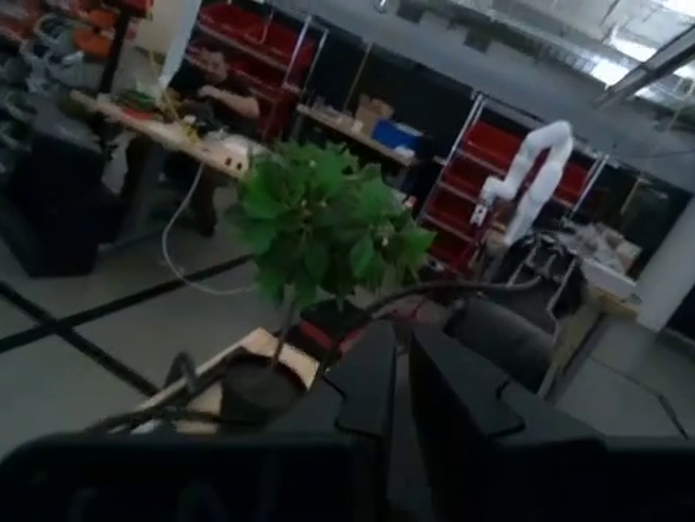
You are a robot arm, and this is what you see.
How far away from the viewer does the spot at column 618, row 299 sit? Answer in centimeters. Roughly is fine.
225
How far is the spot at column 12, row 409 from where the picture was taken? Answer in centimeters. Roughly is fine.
156
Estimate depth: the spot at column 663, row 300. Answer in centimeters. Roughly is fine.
505
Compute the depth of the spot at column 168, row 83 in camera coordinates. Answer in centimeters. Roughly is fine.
319
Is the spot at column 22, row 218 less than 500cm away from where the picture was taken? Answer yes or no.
yes
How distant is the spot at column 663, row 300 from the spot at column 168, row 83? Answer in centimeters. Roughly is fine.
533
